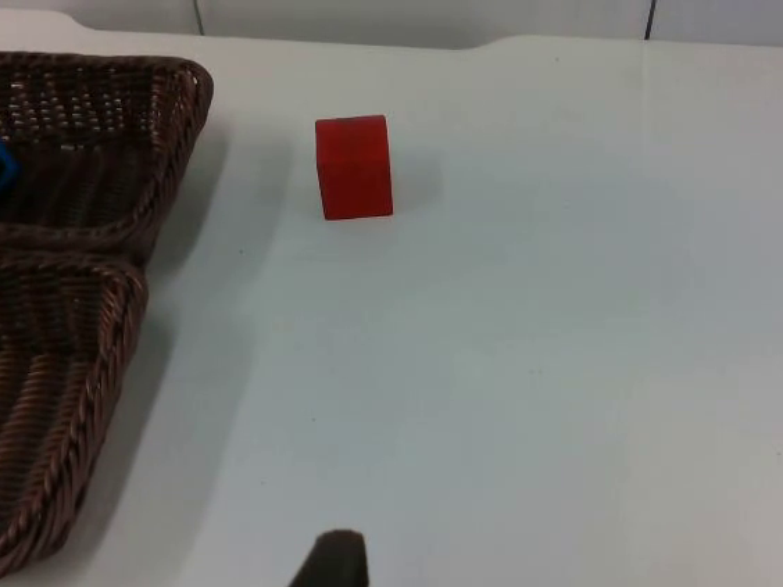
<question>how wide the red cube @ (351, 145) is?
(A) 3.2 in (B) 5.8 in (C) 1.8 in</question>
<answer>(C) 1.8 in</answer>
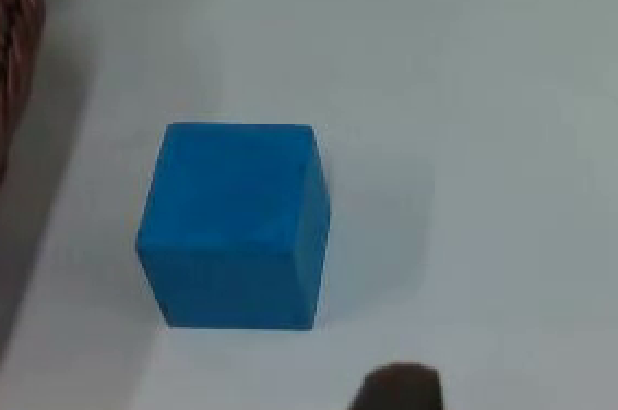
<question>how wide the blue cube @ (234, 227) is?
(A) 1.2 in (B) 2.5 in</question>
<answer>(B) 2.5 in</answer>
